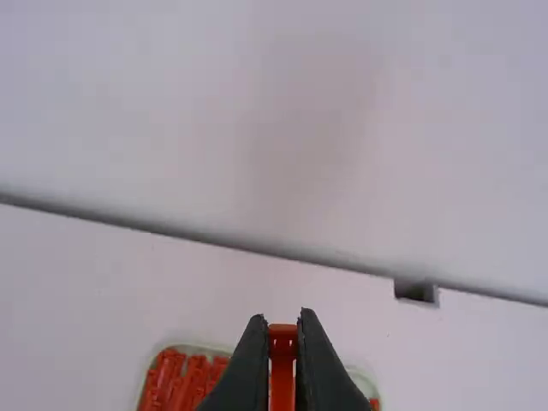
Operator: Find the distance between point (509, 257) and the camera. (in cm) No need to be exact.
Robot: Point (509, 257) sits about 42 centimeters away.
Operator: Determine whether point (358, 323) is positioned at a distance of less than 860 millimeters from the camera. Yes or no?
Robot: yes
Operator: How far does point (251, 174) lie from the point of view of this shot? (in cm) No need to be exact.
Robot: 36 centimeters or so.
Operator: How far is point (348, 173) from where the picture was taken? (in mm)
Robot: The camera is 336 millimeters from point (348, 173).
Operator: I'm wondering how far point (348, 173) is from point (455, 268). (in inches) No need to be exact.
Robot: Looks like 10 inches.
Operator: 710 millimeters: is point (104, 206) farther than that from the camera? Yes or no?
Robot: no
